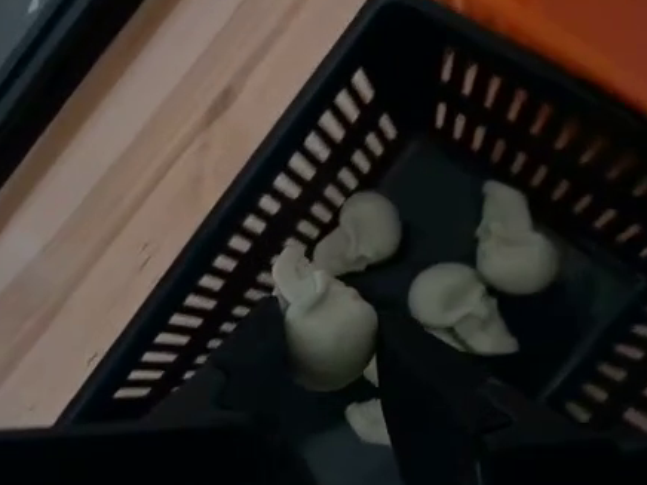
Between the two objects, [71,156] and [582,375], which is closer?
[582,375]

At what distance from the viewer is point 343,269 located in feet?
0.503

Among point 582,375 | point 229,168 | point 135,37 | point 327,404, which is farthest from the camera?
point 135,37

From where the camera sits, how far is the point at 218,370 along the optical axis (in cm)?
7.6

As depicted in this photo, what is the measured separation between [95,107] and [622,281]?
21.3 centimetres

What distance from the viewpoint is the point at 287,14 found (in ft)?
0.625

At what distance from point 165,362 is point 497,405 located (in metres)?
0.106

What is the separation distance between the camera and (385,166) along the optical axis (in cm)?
16.4

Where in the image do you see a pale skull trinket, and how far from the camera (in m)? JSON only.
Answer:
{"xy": [307, 298], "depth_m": 0.107}

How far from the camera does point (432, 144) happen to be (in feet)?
0.533

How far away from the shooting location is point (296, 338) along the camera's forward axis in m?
0.090

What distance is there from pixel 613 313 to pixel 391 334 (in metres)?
0.085

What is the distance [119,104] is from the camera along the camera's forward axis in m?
0.207

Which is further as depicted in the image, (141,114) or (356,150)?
(141,114)

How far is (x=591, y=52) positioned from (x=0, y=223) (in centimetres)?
23.7

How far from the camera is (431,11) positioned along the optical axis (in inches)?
4.53

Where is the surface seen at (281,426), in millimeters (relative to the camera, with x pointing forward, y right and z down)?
(62, -6, 24)

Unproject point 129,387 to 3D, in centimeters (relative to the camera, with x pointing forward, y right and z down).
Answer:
(13.7, -5.6, 4.2)
